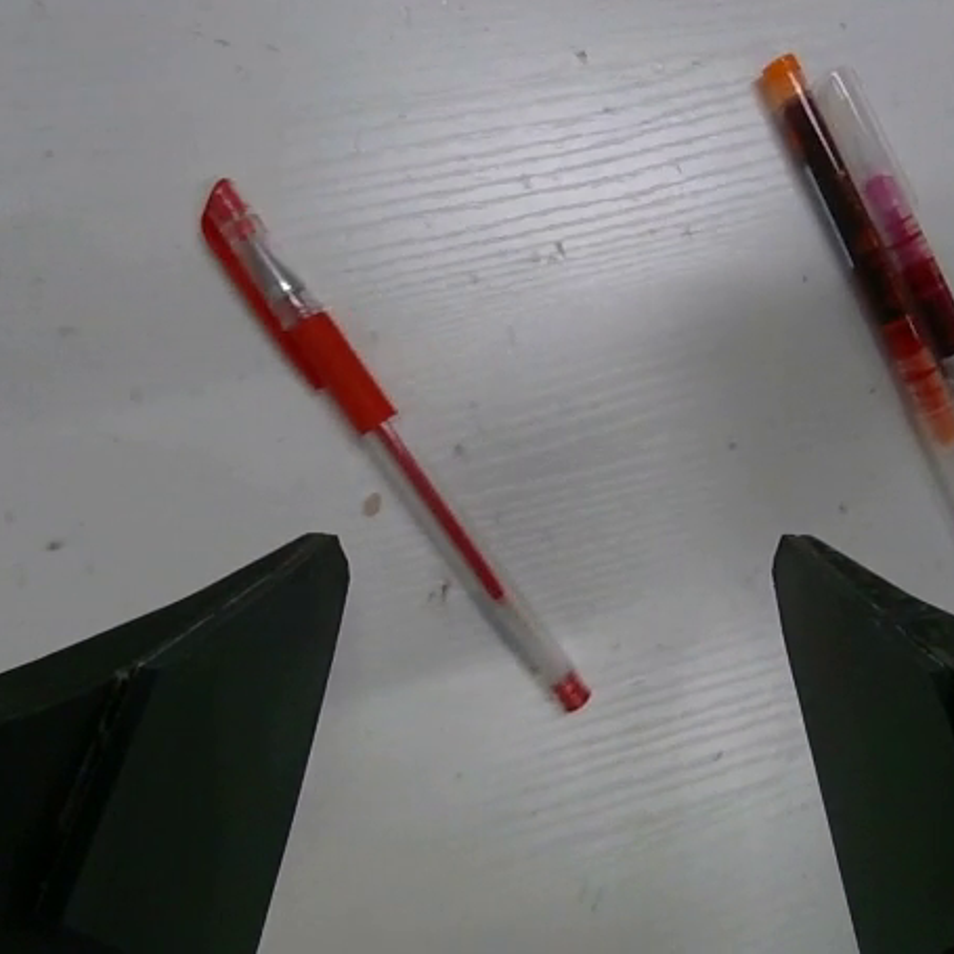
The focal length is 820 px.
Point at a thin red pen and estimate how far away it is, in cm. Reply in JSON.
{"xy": [386, 439], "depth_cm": 19.7}
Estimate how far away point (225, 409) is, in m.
0.191
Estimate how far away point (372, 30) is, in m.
0.199
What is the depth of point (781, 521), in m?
0.219
